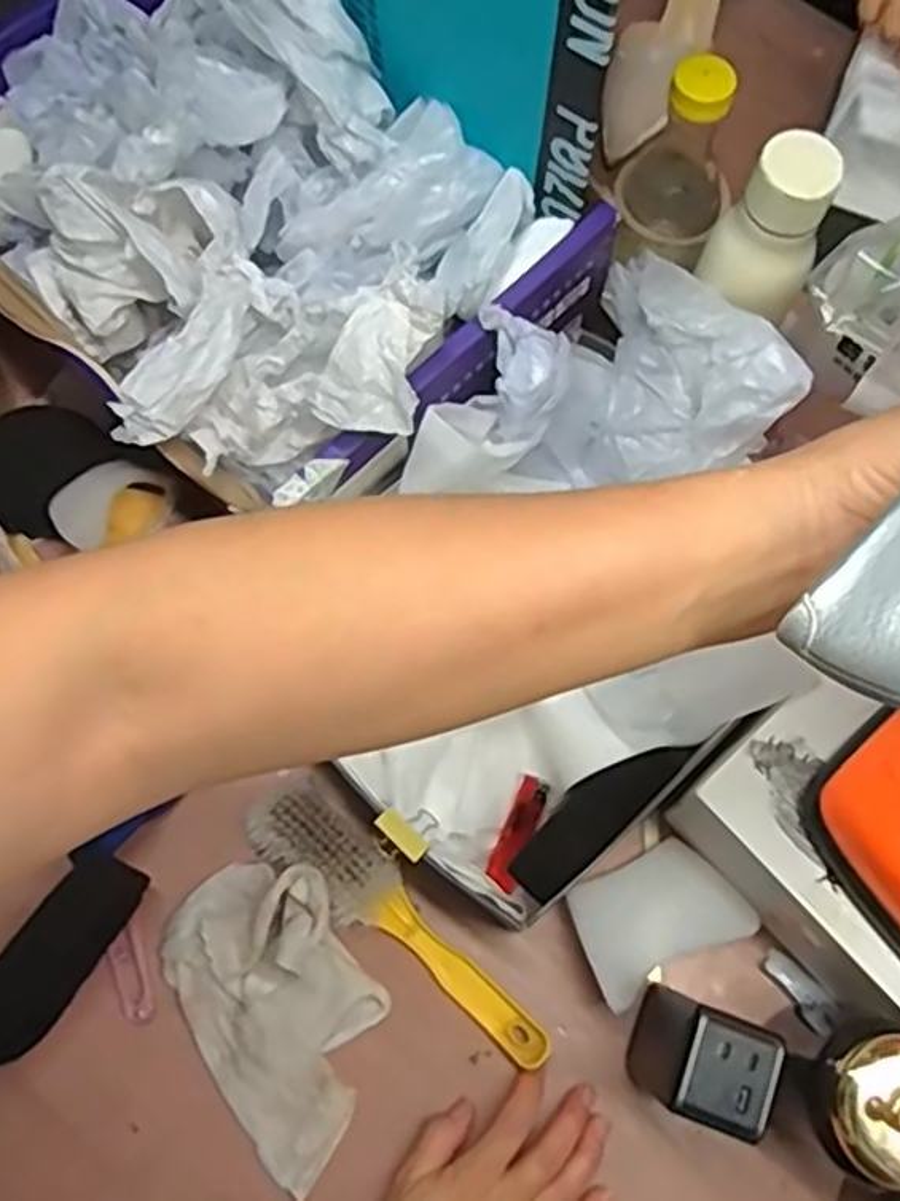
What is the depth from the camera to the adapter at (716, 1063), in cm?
53.5
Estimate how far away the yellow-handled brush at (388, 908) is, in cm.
60.4
